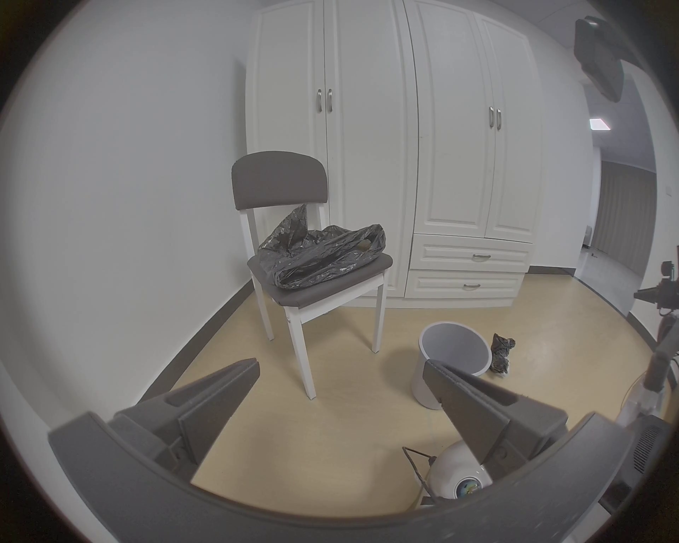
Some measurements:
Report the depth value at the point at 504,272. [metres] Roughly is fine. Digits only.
0.84
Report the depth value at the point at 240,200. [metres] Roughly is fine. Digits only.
0.55
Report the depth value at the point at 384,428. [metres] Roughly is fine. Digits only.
0.46
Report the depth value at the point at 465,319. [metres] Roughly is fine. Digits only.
0.90
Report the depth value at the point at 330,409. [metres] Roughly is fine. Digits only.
0.53
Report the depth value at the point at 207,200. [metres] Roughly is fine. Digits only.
0.77
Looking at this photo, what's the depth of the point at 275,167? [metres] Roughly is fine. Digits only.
0.59
